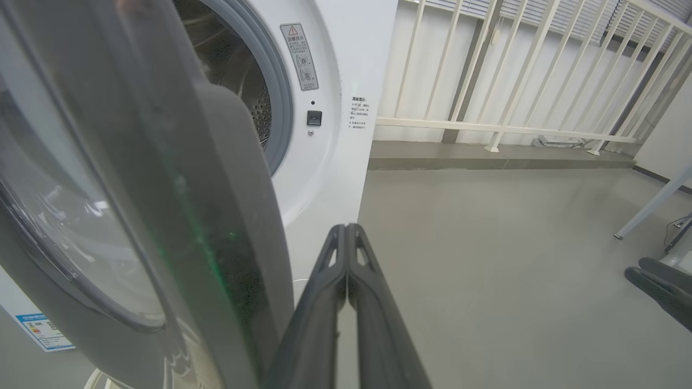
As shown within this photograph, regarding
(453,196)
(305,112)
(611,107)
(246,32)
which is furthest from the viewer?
(611,107)

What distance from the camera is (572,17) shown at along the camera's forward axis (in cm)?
136.7

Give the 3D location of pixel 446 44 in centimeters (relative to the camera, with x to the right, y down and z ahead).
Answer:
(50.2, -84.0, 130.5)

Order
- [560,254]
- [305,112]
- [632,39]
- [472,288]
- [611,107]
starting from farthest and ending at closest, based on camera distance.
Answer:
[611,107]
[632,39]
[560,254]
[472,288]
[305,112]

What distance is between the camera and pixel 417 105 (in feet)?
4.858

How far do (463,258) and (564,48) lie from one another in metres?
1.588

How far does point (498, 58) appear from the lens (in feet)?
4.867

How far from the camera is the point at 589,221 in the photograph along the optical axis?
126.1 centimetres

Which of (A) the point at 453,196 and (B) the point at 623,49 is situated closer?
(A) the point at 453,196

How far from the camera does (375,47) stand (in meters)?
0.350

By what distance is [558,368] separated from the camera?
62.1 centimetres

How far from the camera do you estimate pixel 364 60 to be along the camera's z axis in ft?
1.165

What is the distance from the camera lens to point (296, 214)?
0.465 metres

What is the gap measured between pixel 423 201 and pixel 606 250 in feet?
2.578

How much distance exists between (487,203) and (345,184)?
1067mm

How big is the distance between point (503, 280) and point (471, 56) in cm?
122.5

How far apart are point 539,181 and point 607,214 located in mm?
374

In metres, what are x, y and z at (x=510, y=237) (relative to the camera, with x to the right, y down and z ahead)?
(0.656, 0.114, 1.054)

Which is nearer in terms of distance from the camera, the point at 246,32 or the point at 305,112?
the point at 246,32

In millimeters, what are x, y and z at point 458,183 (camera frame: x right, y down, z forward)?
(605, -140, 1429)

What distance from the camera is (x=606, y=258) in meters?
1.023

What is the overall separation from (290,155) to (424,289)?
579 mm

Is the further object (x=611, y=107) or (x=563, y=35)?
(x=611, y=107)
